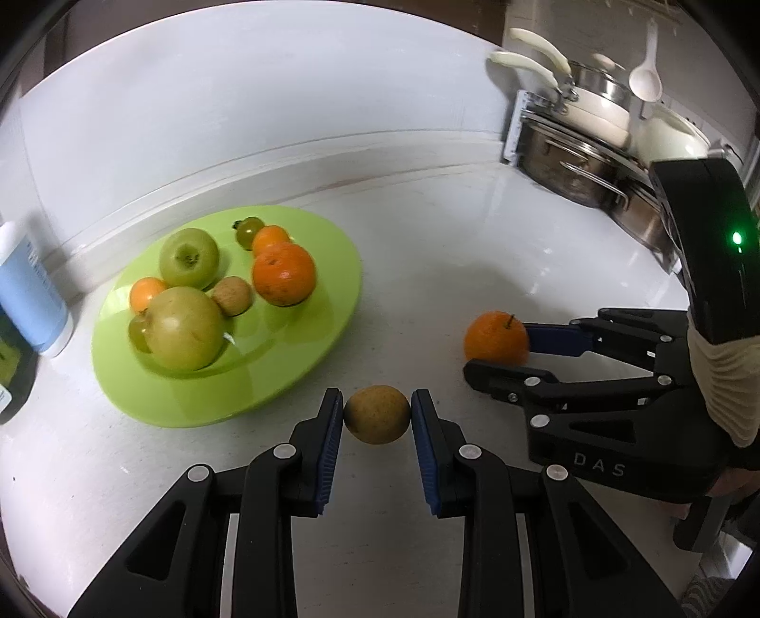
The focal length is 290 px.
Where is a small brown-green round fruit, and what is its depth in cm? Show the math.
Location: (378, 415)
Endpoints: (377, 385), (377, 444)
Size in pixels = 444 - 385 = 59 px
True size ≈ 2.5 cm
Distance from the camera = focal length × true size / size in pixels = 290 × 2.5 / 59 = 12.3 cm
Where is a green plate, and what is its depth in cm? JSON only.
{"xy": [278, 344], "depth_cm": 16.8}
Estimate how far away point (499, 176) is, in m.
0.434
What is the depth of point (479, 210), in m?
0.326
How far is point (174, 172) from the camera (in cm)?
21.6
